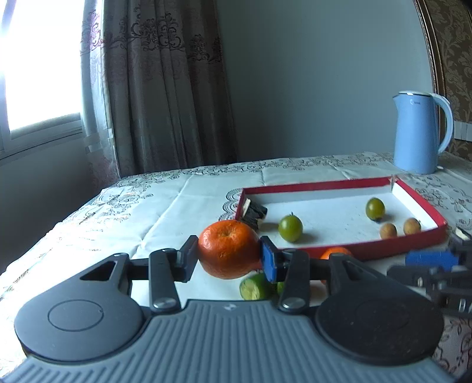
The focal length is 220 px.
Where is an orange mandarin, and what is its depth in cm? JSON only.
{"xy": [228, 248], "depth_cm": 12.5}
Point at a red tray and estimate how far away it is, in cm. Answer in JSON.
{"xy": [398, 244], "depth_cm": 20.2}
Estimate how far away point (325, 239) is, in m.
0.28
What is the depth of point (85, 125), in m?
0.71
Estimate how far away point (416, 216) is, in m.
0.27
